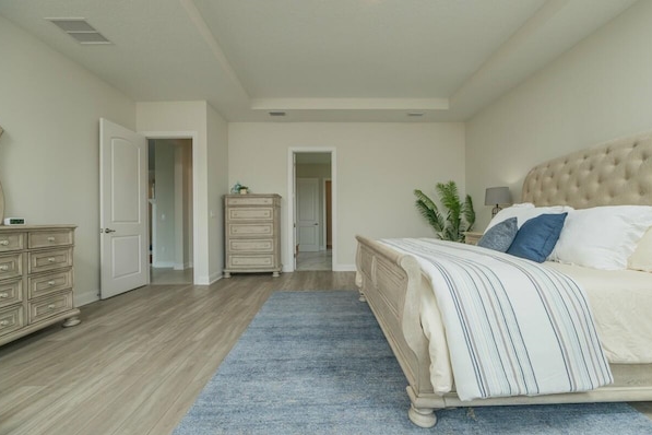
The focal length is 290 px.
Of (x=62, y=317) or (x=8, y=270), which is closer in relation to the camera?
(x=8, y=270)

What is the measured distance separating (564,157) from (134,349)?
396 centimetres

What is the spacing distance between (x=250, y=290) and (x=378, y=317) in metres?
2.12

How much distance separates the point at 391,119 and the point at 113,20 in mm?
3771

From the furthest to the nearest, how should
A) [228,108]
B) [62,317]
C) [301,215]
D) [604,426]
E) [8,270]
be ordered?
[301,215], [228,108], [62,317], [8,270], [604,426]

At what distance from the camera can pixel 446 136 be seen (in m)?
5.09

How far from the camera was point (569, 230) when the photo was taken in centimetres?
193

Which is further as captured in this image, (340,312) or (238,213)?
(238,213)

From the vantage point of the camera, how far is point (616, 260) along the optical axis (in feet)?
5.38

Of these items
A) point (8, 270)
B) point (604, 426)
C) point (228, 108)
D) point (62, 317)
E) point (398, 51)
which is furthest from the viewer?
point (228, 108)

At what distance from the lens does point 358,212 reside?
5137 mm

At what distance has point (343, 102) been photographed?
4.45 m

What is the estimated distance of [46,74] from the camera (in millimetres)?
2843

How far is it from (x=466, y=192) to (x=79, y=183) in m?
5.39

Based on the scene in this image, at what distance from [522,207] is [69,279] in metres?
4.11

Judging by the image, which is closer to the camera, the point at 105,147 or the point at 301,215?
the point at 105,147

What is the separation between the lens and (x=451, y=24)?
270cm

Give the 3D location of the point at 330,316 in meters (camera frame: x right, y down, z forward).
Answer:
(0.05, 0.90, 2.69)

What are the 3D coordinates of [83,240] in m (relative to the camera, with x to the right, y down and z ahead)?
(-2.62, 0.25, 3.27)

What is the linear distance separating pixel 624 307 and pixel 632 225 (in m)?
0.78

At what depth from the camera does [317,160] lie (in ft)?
26.1

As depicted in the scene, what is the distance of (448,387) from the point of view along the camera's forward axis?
1.13m

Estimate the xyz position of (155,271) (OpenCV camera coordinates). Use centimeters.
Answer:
(-303, 96, 535)
